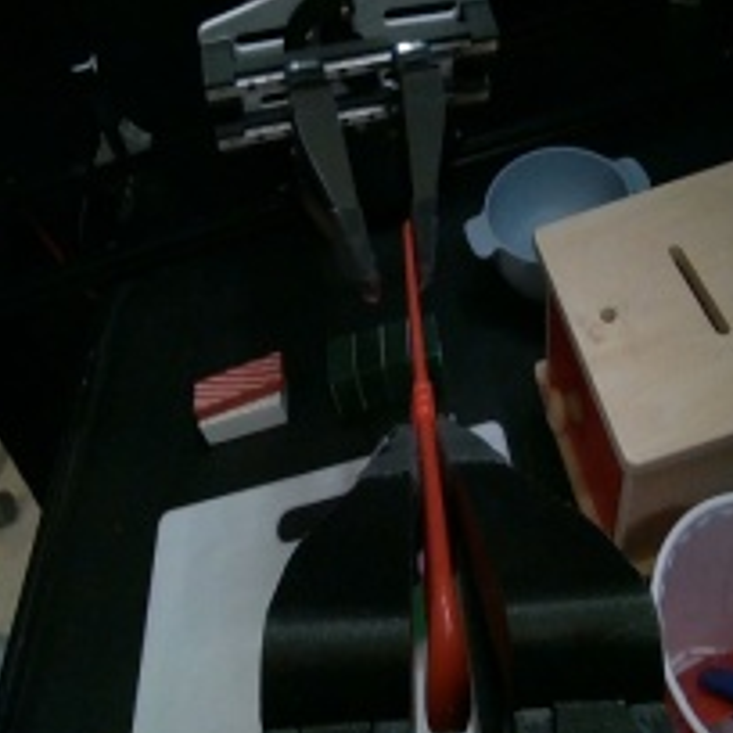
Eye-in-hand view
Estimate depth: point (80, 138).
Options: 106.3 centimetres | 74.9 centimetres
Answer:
74.9 centimetres
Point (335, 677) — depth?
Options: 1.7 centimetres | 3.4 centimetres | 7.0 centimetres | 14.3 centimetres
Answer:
7.0 centimetres
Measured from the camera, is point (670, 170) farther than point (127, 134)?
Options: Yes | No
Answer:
No
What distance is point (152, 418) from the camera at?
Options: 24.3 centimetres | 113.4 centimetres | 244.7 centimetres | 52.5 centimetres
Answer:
52.5 centimetres
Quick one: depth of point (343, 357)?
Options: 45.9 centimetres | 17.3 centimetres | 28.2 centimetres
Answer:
45.9 centimetres
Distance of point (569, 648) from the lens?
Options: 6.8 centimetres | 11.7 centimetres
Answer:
6.8 centimetres
